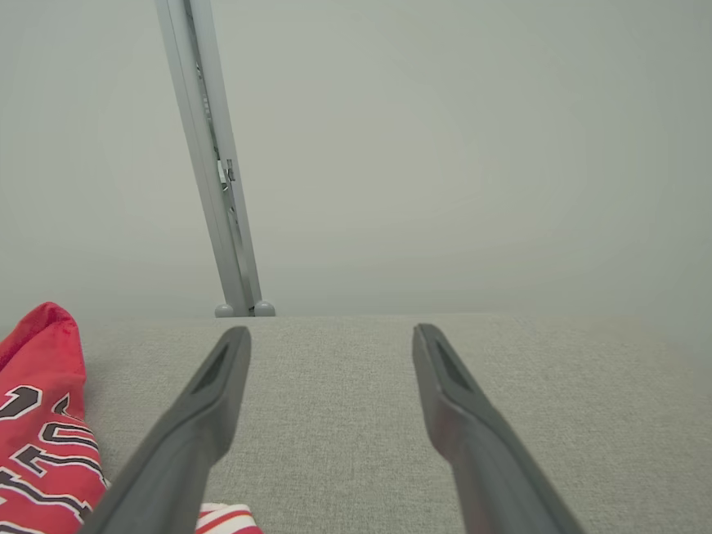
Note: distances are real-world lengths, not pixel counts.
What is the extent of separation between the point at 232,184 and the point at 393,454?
544mm

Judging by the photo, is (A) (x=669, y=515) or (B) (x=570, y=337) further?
(B) (x=570, y=337)

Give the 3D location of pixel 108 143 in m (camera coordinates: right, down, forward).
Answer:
(-0.406, -0.202, 0.647)

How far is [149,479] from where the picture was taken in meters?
0.06

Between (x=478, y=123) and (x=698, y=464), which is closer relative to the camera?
(x=698, y=464)

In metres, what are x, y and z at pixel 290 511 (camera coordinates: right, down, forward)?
(-0.038, 0.141, 0.218)

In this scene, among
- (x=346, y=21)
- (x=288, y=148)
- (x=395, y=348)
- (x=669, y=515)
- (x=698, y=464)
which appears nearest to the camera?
(x=669, y=515)

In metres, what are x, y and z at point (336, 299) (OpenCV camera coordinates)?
(-0.038, 0.062, 0.747)

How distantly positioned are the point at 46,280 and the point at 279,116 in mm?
574

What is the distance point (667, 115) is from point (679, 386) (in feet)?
1.41

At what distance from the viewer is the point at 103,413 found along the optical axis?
29.6cm

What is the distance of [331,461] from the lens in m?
0.25

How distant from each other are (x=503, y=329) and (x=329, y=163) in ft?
1.25

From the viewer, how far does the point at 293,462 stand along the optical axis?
0.25 metres

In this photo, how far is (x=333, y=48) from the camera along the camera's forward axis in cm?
58.9

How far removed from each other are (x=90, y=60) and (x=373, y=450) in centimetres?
69.0

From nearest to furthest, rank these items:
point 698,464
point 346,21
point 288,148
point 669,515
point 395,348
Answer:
1. point 669,515
2. point 698,464
3. point 395,348
4. point 346,21
5. point 288,148

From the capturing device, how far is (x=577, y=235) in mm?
665

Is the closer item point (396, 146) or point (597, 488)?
point (597, 488)

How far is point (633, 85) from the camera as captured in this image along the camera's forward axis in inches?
22.82

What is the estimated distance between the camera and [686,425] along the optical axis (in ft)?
0.94

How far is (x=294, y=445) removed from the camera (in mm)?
263

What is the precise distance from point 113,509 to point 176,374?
321 millimetres
